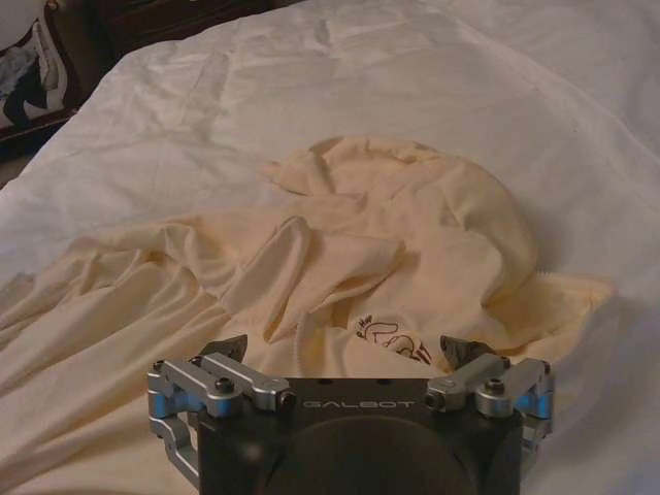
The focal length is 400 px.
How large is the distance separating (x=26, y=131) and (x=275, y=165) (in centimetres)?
314.8

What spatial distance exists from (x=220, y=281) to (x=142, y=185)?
1.171ft

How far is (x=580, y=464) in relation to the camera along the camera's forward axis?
0.240 m

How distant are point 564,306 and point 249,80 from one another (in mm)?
850

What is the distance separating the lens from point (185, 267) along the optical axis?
47.4 cm

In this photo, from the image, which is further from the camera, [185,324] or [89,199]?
[89,199]

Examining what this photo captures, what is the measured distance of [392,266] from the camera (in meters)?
0.379

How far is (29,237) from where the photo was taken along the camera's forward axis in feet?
2.166

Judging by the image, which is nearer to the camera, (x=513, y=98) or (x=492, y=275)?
(x=492, y=275)

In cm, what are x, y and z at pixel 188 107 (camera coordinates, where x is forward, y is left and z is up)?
(91.0, 30.9, 32.5)

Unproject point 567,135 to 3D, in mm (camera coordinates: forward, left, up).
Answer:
(465, -282, 134)

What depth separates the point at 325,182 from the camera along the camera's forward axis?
0.527m

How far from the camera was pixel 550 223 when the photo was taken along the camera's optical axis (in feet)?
1.275

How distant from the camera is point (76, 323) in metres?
0.433

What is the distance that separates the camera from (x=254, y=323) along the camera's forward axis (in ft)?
1.258

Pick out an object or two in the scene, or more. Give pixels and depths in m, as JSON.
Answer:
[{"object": "clothes", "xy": [361, 236], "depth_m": 0.419}]

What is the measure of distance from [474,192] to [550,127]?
0.637 feet

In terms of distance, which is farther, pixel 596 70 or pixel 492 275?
pixel 596 70
